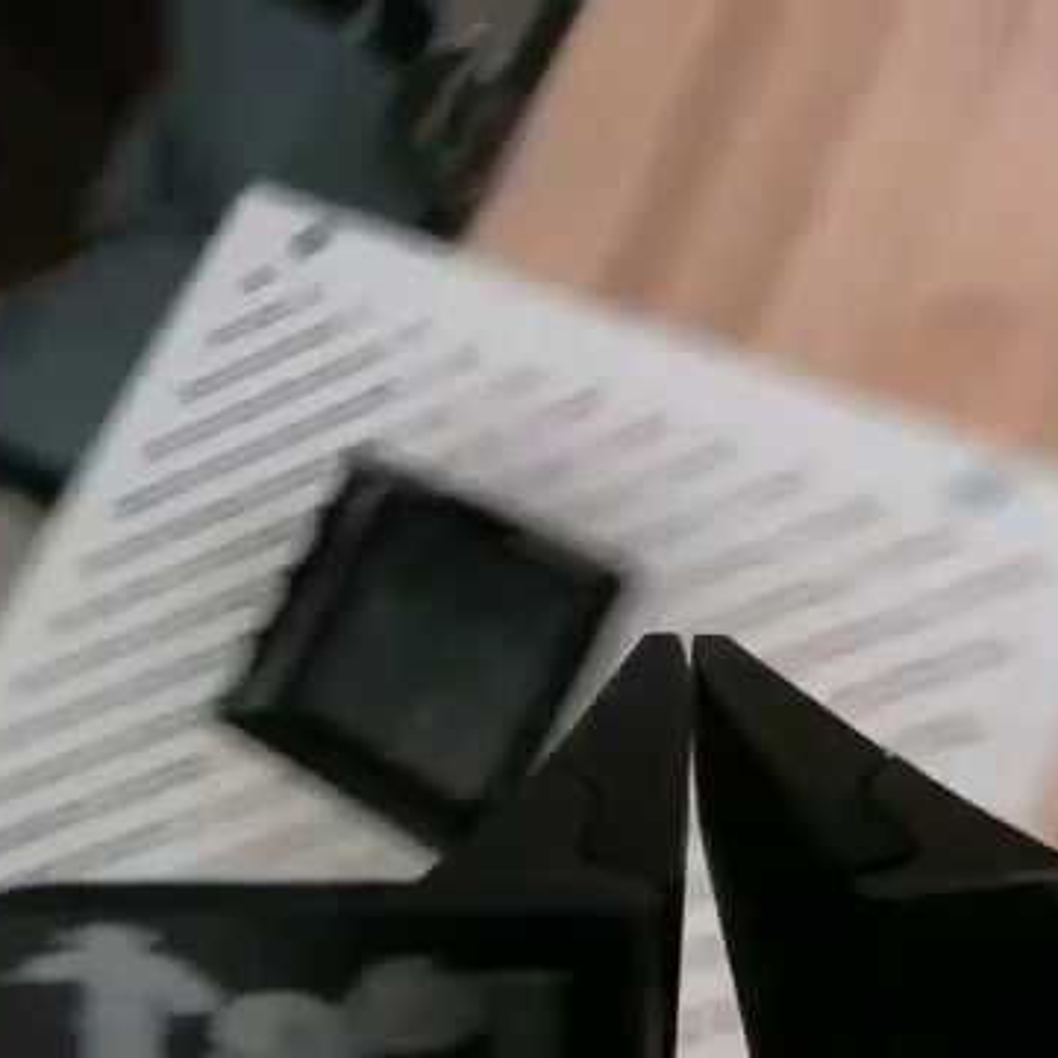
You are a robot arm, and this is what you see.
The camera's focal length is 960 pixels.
the small black square plate at pixel column 433, row 630 - width = 2.4 inches
sensor-to-small black square plate at pixel column 433, row 630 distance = 7.6 inches
